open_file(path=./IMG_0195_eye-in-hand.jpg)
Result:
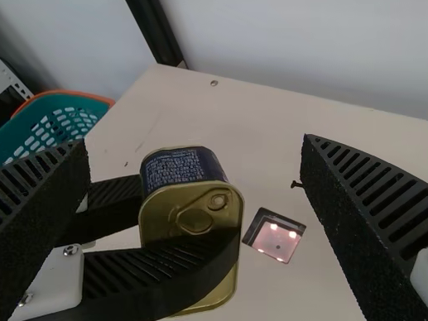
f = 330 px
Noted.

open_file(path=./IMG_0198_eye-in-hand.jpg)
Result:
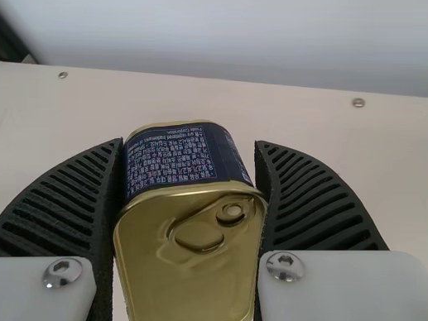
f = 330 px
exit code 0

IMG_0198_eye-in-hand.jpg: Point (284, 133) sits 39.0 centimetres from the camera.
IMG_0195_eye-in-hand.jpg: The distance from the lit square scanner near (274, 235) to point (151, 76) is 41.9 centimetres.
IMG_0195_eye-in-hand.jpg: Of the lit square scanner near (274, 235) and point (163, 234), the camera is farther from the lit square scanner near (274, 235).
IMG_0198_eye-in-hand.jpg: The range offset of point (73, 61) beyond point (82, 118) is 12.8 centimetres.
